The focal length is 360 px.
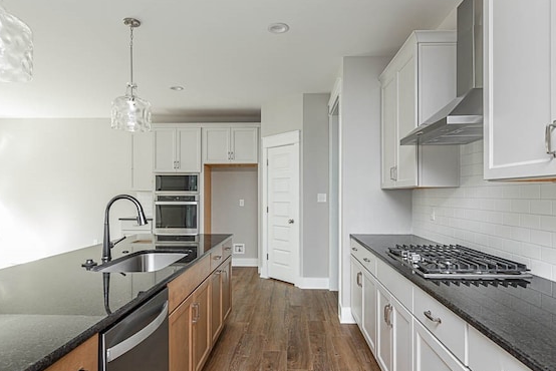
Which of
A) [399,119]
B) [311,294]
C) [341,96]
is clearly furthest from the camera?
[311,294]

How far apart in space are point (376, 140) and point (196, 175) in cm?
334

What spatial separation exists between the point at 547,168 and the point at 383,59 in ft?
8.81

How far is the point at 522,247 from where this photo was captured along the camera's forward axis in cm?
189

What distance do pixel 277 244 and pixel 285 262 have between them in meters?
0.30

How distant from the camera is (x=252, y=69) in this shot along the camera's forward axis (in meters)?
4.08

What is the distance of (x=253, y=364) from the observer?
2.66m

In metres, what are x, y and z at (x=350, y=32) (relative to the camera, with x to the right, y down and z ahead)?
(0.63, -1.33, 3.10)

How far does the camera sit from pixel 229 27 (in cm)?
303

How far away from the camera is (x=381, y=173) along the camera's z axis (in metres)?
3.49

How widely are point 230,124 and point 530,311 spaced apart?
5.22 metres

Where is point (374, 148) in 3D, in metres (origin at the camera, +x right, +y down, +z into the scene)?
(0.96, -0.36, 3.54)

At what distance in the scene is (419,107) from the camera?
2508 millimetres

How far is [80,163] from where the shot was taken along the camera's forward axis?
21.5 feet

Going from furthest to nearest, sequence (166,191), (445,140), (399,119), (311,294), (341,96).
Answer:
(166,191) → (311,294) → (341,96) → (399,119) → (445,140)

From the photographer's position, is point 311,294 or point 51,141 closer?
point 311,294

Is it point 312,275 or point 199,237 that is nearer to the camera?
point 199,237

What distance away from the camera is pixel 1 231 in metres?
6.57

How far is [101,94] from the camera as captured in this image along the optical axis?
512cm

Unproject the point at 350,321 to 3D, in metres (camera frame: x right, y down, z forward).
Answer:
(0.72, 1.35, 3.51)

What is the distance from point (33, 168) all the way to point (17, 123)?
877 mm

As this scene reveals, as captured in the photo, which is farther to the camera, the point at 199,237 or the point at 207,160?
the point at 207,160

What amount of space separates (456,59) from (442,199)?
1.08 meters
